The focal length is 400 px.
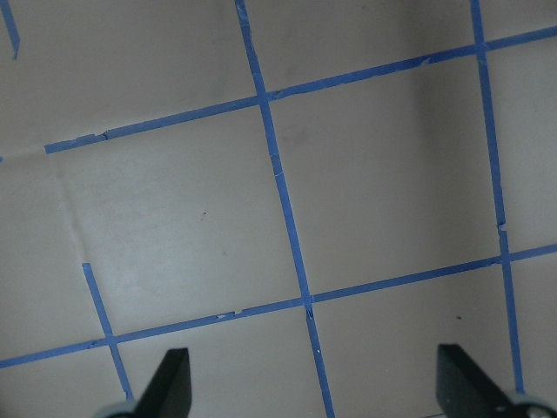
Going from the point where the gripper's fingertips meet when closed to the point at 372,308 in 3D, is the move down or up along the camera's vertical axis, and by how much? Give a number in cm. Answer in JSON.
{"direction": "down", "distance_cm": 6.3}

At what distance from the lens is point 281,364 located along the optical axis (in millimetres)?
506

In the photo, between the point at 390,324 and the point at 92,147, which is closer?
the point at 92,147

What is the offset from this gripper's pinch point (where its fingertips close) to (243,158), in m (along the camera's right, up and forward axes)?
(-0.053, 0.114, 0.294)

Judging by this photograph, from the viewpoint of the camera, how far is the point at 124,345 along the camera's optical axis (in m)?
0.501

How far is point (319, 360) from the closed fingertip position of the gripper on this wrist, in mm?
371

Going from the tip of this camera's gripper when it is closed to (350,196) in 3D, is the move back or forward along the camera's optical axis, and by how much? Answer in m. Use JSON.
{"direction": "forward", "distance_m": 0.302}

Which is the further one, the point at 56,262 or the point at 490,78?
the point at 56,262

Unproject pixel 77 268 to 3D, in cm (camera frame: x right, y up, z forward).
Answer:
(-24.1, -7.1, 48.1)

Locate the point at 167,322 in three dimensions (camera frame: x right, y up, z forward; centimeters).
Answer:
(-13.8, -13.9, 49.5)

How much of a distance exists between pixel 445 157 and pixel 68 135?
16.56 inches

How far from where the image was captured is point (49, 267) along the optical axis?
48.1cm

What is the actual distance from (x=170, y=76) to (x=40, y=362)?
390mm

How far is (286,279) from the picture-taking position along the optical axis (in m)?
0.483

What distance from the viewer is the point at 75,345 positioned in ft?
1.645

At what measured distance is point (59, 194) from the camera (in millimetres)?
463

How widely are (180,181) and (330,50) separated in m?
0.217

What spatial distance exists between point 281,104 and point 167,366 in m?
0.354

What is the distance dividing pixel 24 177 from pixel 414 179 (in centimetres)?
44.3

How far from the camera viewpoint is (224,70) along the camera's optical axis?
0.435 meters

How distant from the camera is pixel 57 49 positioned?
43.1 centimetres

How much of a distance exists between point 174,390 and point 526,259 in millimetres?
477

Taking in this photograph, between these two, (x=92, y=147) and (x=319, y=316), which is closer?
(x=92, y=147)

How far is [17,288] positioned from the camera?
486mm

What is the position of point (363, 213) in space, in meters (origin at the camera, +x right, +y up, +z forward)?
(0.096, -0.005, 0.467)
